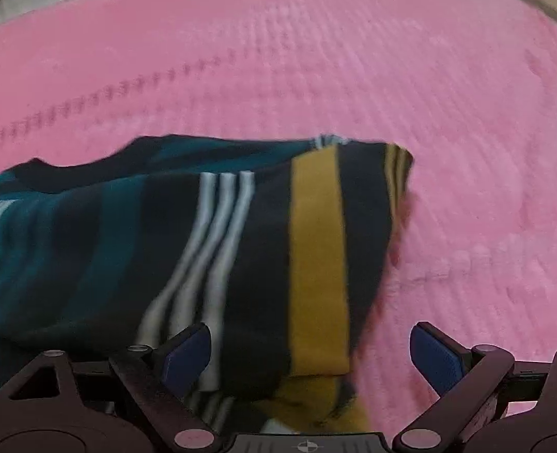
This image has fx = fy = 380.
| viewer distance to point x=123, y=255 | 209 millimeters. |
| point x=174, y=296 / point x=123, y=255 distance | 45 millimeters. |
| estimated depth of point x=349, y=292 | 191 millimeters. |
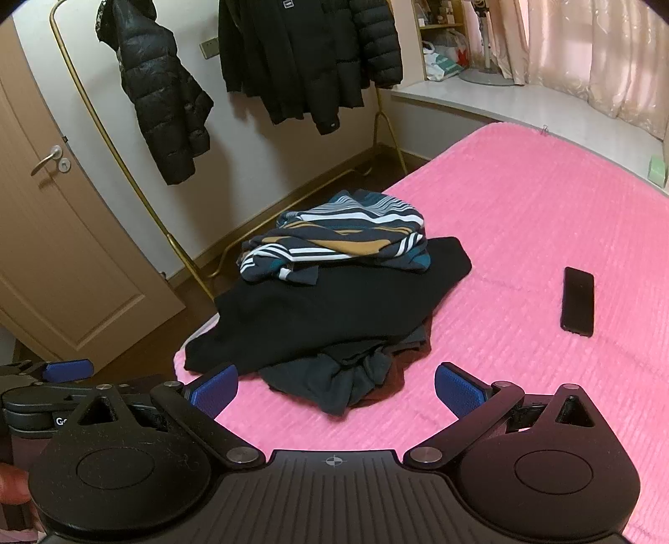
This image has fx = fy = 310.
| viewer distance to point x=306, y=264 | 471 millimeters. |
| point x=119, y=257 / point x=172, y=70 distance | 571 millimeters. |
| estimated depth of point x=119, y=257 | 778 millimeters. |
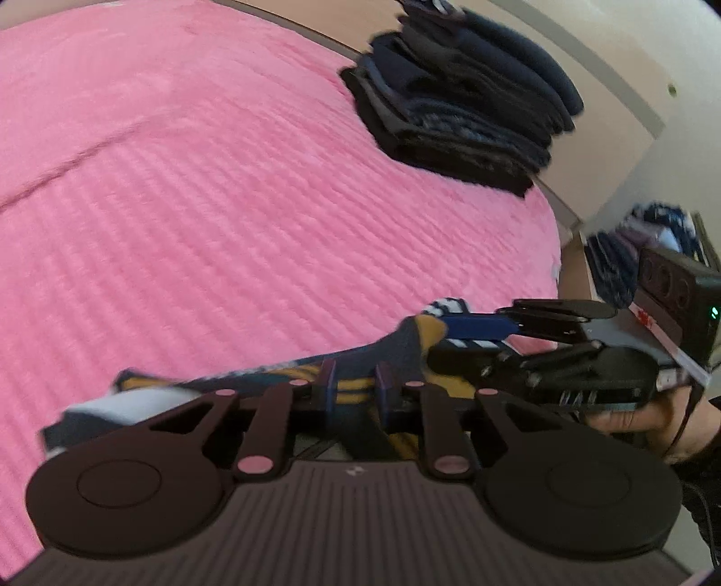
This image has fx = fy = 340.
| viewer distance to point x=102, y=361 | 143 millimeters. |
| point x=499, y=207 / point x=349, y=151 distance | 257 millimeters. |
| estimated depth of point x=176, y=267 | 197 millimeters. |
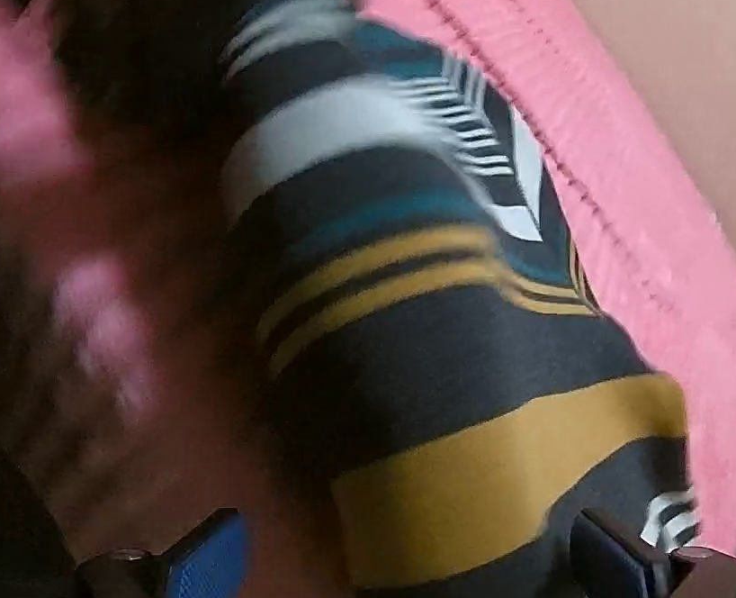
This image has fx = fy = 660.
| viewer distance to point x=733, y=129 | 1273 millimeters. |
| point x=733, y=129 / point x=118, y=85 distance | 1415 millimeters. |
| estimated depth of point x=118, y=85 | 201 millimeters. |
